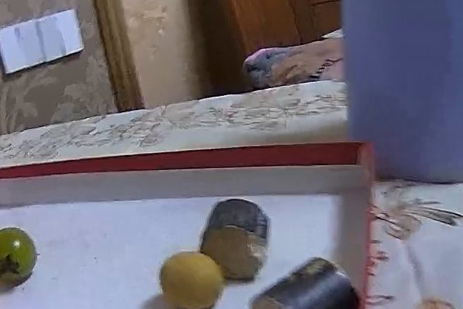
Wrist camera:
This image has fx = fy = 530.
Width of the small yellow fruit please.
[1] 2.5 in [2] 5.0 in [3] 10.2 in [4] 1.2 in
[4]
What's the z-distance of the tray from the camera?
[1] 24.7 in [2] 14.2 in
[2]
